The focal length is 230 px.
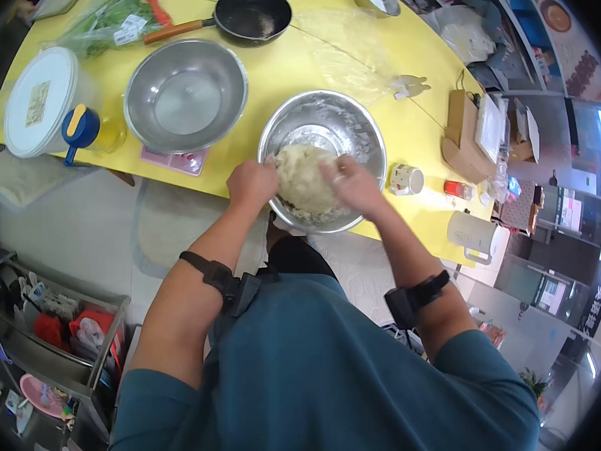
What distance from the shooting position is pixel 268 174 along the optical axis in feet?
1.317

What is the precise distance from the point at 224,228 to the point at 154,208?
0.340 m

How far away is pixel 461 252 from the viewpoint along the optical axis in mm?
989

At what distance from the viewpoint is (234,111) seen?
0.379m

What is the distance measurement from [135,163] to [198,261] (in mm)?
315

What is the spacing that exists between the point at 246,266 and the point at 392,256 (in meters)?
0.330

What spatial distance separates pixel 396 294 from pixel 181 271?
31.1 cm

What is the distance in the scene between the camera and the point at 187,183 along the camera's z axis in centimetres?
46.1

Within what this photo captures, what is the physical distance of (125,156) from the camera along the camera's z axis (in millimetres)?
384

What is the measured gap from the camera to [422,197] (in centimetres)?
79.3

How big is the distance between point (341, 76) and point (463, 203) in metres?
0.831

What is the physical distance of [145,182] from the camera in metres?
0.573

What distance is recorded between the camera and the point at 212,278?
283mm

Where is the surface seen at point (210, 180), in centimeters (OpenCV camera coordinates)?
(-19.9, -10.1, 48.0)

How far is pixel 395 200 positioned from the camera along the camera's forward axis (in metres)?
0.770

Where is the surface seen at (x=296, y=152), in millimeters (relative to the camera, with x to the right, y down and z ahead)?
(-9, -159, 489)

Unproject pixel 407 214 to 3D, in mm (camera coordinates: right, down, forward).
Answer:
(397, -42, 786)
